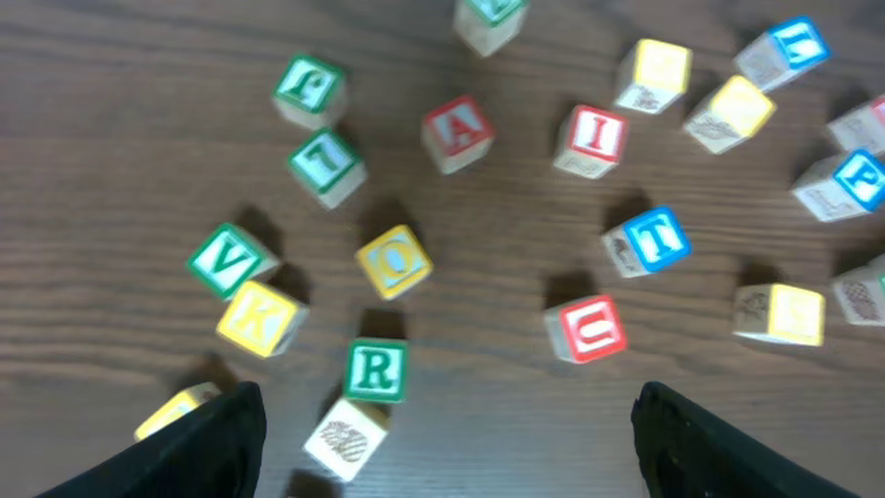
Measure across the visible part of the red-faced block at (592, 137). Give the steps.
Actual size ~ 3.9 cm
Opposite edges: (581, 174), (600, 111)
Size in pixels = sqrt((600 - 581)**2 + (174 - 111)**2) = 66 px
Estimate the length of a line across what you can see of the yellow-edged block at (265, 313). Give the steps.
Actual size ~ 3.2 cm
Opposite edges: (245, 349), (277, 292)
Size in pixels = sqrt((277 - 245)**2 + (349 - 292)**2) = 65 px
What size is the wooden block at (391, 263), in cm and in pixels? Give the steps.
Actual size ~ 3.1 cm
Opposite edges: (370, 278), (420, 246)
Size in pixels = sqrt((420 - 370)**2 + (278 - 246)**2) = 59 px
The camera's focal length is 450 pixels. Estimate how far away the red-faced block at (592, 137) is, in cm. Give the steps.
Depth = focal length * actual size / size in pixels = 450 * 3.9 / 66 = 26.6 cm
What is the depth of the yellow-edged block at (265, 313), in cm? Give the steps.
Depth = focal length * actual size / size in pixels = 450 * 3.2 / 65 = 22.2 cm
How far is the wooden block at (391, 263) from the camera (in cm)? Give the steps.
Depth = focal length * actual size / size in pixels = 450 * 3.1 / 59 = 23.6 cm
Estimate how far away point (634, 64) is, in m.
0.273
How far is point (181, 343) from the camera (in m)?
0.253
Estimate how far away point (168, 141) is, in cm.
27.0
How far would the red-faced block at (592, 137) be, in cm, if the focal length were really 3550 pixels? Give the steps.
Depth = focal length * actual size / size in pixels = 3550 * 3.9 / 66 = 209.8 cm
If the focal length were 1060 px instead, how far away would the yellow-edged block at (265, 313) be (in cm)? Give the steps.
Depth = focal length * actual size / size in pixels = 1060 * 3.2 / 65 = 52.2 cm
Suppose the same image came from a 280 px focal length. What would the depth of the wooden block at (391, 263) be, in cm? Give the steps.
Depth = focal length * actual size / size in pixels = 280 * 3.1 / 59 = 14.7 cm
